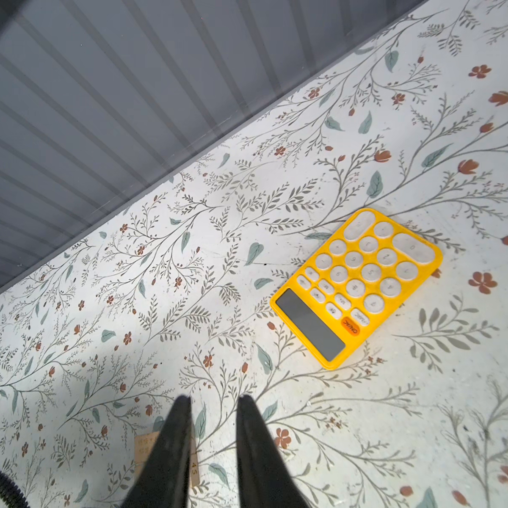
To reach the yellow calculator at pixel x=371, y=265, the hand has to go right.
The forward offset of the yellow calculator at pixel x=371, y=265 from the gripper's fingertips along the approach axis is 166 millimetres.
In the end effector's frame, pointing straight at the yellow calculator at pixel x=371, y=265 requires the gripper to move down.
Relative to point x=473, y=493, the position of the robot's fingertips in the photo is higher.
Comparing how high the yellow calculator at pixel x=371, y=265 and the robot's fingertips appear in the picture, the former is higher.
